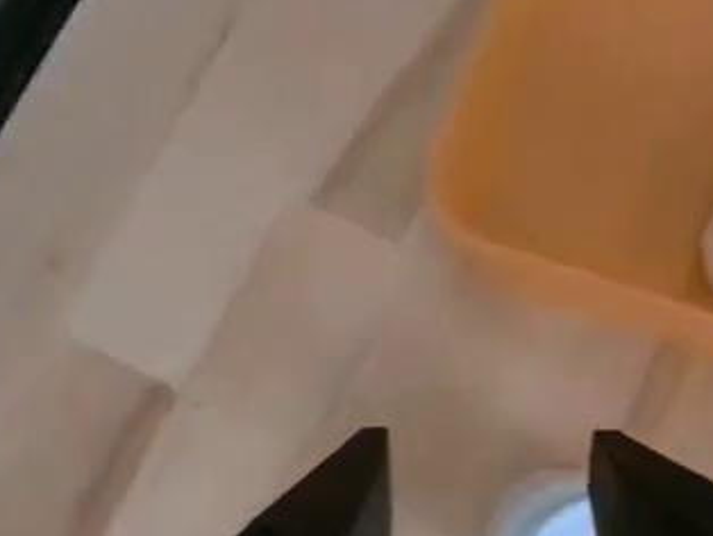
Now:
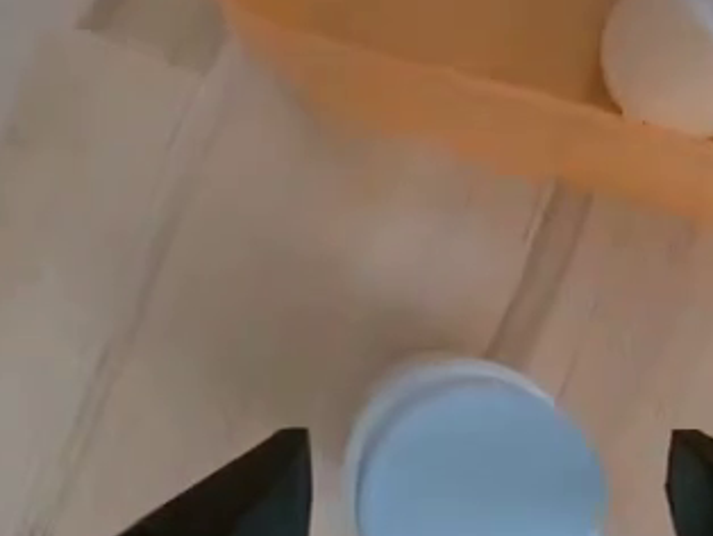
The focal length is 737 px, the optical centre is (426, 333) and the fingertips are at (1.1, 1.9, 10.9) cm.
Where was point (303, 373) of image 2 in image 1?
[451, 476]
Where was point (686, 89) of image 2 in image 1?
out of view
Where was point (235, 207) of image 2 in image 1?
[409, 344]
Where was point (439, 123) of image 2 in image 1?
[571, 295]
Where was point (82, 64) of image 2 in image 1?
[309, 231]
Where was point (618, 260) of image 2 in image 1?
[712, 406]
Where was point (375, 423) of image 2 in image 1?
[523, 521]
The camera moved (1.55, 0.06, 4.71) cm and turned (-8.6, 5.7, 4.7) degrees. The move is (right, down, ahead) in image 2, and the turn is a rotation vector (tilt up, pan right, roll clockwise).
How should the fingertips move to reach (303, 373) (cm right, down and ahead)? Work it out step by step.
In image 1: (451, 476)
Lens distortion: small
Corrected for the turn = (451, 476) rotated by (8.6, -5.7, -4.7) degrees = (385, 364)
Shift in x = 385 − 303 = 82 px
Pixels from centre = 385 − 426 = -41 px
Depth = (focal length × move right − pixels from centre × move ahead) / shift = (737 × 1.55 − (-41) × 4.71) / 82 = (1142.35 − (-193.11)) / 82 = 1335.46 / 82 = 16.3 cm
Right of the camera = (x − centre x) × depth / focal length = (303 − 426) × 16.3 / 737 = -2.7 cm
Down from the camera = (y − centre y) × depth / focal length = (373 − 333) × 16.3 / 737 = 0.9 cm
From the fingertips = (right, down, depth) − fingertips = (-2.7, 0.9, 16.3) − (1.1, 1.9, 10.9) = (-3.8, -1.0, 5.4) cm
Would the fingertips close on that exact spot? no
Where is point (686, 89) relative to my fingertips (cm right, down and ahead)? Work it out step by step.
In image 1: out of view, so can't triangulate
Depth by eye ≈ 14.6 cm
Right of the camera = (x − centre x) × depth / focal length = (686 − 426) × 14.6 / 737 = 5.2 cm
Down from the camera = (y − centre y) × depth / focal length = (89 − 333) × 14.6 / 737 = -4.8 cm
From the fingertips = (right, down, depth) − fingertips = (5.2, -4.8, 14.6) − (1.1, 1.9, 10.9) = (4.1, -6.7, 3.7) cm
Would the fingertips close on that exact spot? no
